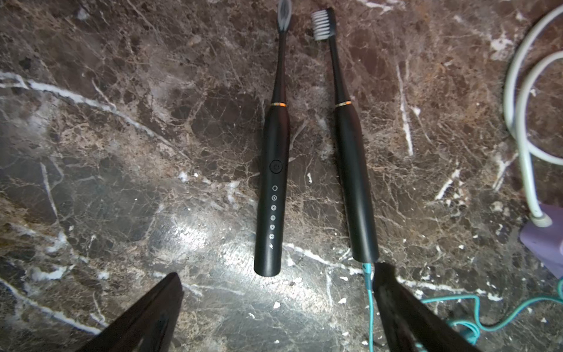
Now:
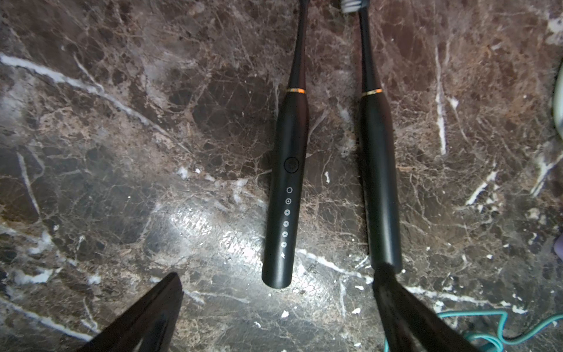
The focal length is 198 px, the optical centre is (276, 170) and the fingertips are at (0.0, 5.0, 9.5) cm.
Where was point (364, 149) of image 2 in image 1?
[339, 153]
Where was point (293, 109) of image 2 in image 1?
[276, 119]
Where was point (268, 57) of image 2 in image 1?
[255, 77]
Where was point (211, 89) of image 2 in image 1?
[207, 104]
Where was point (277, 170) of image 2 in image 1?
[264, 172]
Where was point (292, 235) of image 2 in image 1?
[279, 229]
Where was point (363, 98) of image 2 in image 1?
[336, 109]
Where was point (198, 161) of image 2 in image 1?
[197, 166]
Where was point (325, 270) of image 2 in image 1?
[312, 263]
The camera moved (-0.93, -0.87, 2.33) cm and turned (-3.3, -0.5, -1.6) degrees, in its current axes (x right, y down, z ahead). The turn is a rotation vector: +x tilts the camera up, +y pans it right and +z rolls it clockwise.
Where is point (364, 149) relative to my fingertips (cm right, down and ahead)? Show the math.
Same point in image 1: (339, 153)
Lens distortion: small
Without the rotation = (339, 153) rotated by (3.3, 0.5, 1.6) degrees = (342, 143)
Parallax in x = 342 − 364 = -22 px
Pixels from centre = 342 − 276 = 66 px
Depth = (focal length × move right − pixels from centre × move ahead) / parallax = (198 × (-0.93) − 66 × 2.33) / (-22) = (-184.14 − 153.78) / (-22) = -337.92 / (-22) = 15.4 cm
Right of the camera = (x − centre x) × depth / focal length = (364 − 276) × 15.4 / 198 = 6.8 cm
Down from the camera = (y − centre y) × depth / focal length = (149 − 170) × 15.4 / 198 = -1.6 cm
From the fingertips = (right, down, depth) − fingertips = (6.8, -1.6, 15.4) − (0.0, 5.0, 9.5) = (6.8, -6.6, 5.9) cm
Would the fingertips close on that exact spot? no
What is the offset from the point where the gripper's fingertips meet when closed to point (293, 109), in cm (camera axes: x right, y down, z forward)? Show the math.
Same point in image 1: (276, 119)
Lens distortion: small
Without the rotation = (276, 119) rotated by (3.3, 0.5, 1.6) degrees = (279, 107)
Parallax in x = 279 − 293 = -14 px
Pixels from centre = 279 − 276 = 3 px
Depth = (focal length × move right − pixels from centre × move ahead) / parallax = (198 × (-0.93) − 3 × 2.33) / (-14) = (-184.14 − 6.99) / (-14) = -191.13 / (-14) = 13.7 cm
Right of the camera ≈ 1.2 cm
Down from the camera ≈ -4.0 cm
From the fingertips = (right, down, depth) − fingertips = (1.2, -4.0, 13.7) − (0.0, 5.0, 9.5) = (1.2, -9.0, 4.2) cm
Would the fingertips close on that exact spot? no
